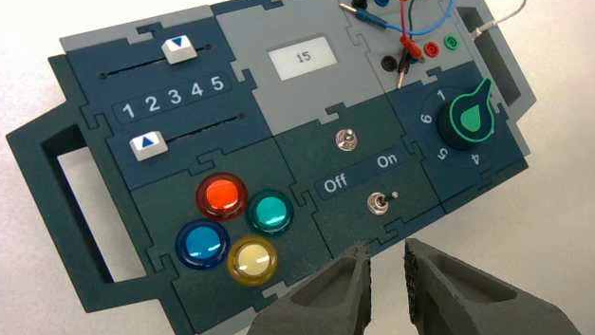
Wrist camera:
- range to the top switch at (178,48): 10.9 inches
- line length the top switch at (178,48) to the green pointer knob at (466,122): 8.6 inches
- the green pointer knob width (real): 1.9 inches
